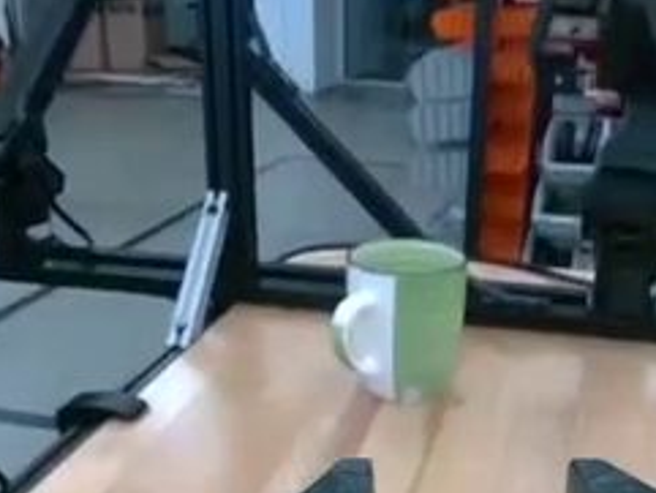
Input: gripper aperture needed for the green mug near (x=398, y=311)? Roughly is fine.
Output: approx. 9 cm
